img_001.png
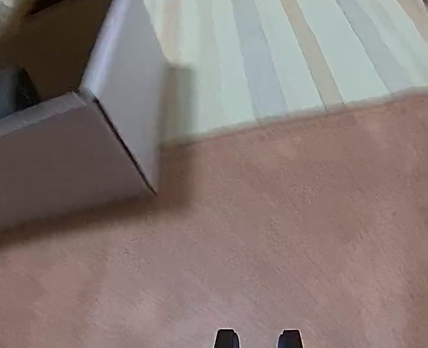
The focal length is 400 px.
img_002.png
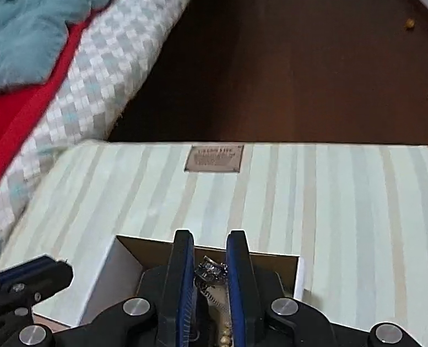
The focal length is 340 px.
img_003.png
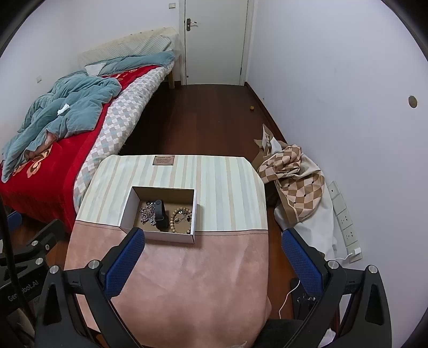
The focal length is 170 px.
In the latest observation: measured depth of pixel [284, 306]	61.5 cm
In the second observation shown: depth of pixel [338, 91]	118.7 cm
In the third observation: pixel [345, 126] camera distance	59.3 cm
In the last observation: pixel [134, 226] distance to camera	41.5 cm
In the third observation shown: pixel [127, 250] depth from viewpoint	8.3 cm
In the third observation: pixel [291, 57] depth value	92.0 cm
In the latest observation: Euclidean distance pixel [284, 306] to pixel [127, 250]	91.0 cm
